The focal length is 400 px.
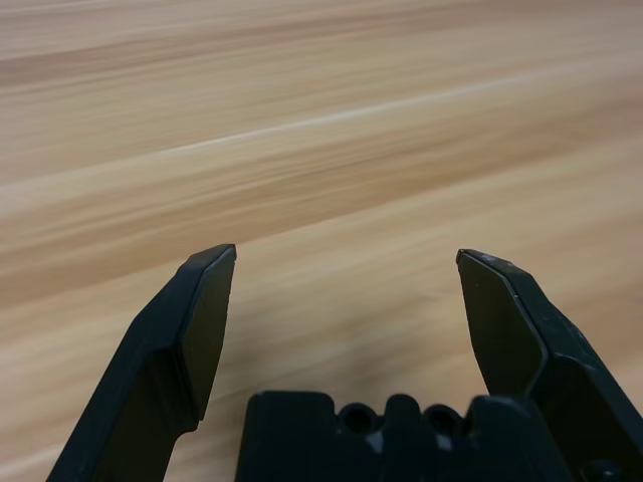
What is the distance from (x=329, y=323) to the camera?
207 mm

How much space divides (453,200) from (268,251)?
123 millimetres

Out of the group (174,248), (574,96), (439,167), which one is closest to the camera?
(174,248)

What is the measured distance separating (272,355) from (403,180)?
0.462 feet

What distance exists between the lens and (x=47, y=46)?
31.6cm

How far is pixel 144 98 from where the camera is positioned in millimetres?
290

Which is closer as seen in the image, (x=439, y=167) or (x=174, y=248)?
(x=174, y=248)

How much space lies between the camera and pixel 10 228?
8.90 inches

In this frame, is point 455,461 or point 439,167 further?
point 439,167

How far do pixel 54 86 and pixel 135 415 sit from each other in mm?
316

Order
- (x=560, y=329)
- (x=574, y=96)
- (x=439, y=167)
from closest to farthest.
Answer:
1. (x=560, y=329)
2. (x=439, y=167)
3. (x=574, y=96)

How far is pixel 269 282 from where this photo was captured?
218mm

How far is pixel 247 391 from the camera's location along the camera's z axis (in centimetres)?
18.7

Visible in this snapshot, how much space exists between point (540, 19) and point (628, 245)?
248 millimetres

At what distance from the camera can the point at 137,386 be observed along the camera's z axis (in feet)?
0.222

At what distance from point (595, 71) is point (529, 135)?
11.0cm

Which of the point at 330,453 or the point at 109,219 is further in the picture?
the point at 109,219

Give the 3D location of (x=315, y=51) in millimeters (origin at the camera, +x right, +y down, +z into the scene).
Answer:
(-5, -160, 329)

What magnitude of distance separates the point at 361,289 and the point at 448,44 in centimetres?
25.1

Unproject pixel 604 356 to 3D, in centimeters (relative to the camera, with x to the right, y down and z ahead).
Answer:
(14.7, 5.9, 20.4)

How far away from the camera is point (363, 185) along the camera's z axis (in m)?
0.257

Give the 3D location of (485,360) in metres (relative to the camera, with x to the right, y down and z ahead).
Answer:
(0.043, 0.031, 0.104)

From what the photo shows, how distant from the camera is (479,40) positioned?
1.144ft
